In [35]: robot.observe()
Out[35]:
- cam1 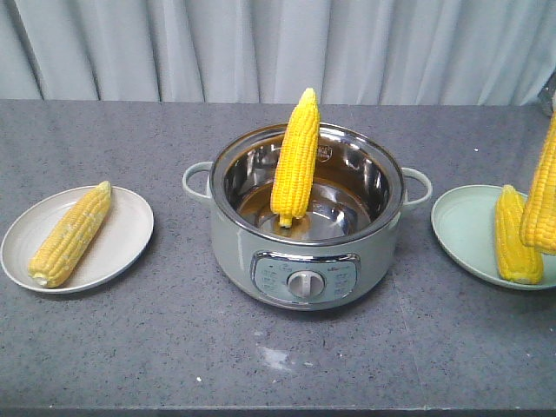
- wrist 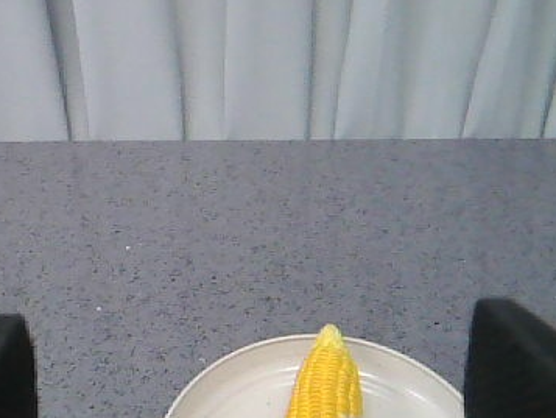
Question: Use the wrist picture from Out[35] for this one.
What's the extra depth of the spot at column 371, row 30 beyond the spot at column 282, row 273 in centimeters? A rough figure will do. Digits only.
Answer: 12

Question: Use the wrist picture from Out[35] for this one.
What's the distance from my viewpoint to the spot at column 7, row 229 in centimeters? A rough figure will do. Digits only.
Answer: 65

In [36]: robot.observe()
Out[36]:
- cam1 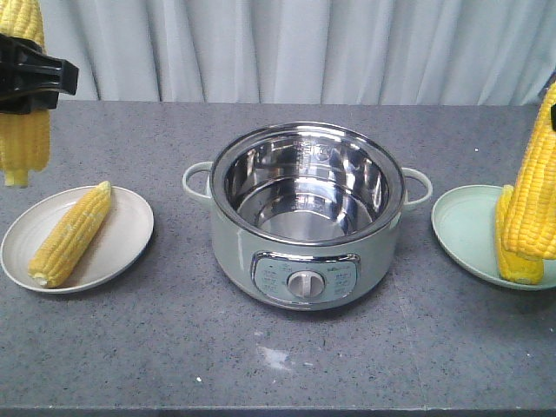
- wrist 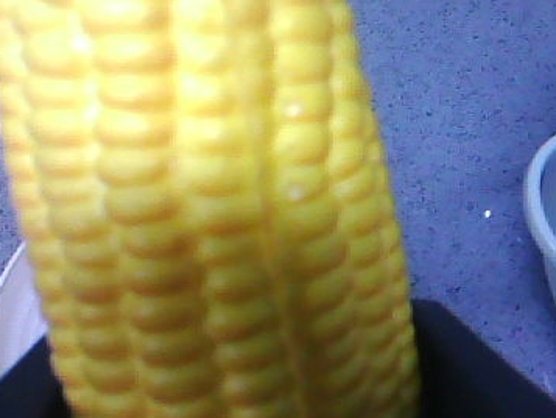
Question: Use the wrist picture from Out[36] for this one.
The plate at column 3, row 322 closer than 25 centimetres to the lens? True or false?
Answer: False.

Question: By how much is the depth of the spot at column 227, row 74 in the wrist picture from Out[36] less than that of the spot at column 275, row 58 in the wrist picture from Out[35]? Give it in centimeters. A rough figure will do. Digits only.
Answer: 67

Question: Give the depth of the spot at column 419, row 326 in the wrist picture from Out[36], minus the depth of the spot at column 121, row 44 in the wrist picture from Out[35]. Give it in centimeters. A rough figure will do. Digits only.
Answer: -62

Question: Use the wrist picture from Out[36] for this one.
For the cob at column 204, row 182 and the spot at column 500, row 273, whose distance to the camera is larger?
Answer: spot at column 500, row 273

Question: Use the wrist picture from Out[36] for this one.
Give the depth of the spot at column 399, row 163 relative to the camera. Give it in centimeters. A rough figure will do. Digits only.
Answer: 44

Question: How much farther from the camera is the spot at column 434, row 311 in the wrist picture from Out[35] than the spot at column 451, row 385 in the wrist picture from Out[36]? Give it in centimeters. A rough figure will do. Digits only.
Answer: 48

